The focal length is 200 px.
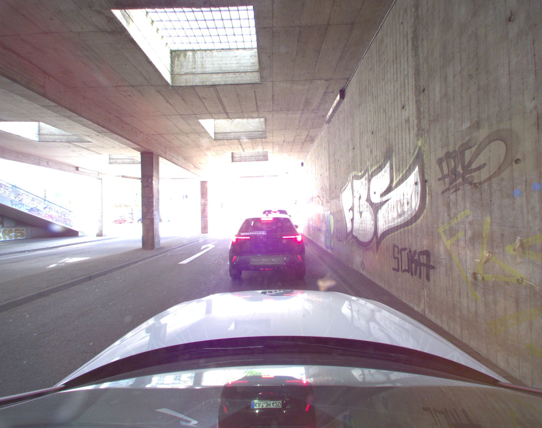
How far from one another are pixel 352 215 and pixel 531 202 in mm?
3658

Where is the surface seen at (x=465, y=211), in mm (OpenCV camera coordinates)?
(2054, -12, 2180)

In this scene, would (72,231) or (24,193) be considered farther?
(72,231)

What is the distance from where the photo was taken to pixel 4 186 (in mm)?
11259

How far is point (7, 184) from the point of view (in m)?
12.9

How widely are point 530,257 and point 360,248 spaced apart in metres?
3.28

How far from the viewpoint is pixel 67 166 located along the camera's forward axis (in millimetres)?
13039

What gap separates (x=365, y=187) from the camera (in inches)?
179

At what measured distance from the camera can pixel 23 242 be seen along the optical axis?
12.1m

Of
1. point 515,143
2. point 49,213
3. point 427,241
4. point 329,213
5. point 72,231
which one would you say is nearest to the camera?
point 515,143

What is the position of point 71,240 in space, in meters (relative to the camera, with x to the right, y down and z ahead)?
(-13.33, 1.80, 13.32)

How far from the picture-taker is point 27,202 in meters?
12.3

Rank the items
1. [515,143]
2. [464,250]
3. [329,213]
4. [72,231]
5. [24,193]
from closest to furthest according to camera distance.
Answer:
[515,143], [464,250], [329,213], [24,193], [72,231]

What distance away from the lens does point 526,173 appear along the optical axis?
65.0 inches

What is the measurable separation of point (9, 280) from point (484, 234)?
8.43 m

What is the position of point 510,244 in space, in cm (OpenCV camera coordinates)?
(207, 27, 178)

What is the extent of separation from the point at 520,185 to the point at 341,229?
4486 mm

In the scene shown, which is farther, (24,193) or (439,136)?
(24,193)

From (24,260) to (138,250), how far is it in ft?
12.5

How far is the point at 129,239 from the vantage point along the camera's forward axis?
13970 mm

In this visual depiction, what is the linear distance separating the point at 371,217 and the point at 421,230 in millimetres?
1435

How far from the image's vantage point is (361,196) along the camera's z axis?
4.69 metres

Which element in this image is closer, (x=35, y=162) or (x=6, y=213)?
(x=35, y=162)
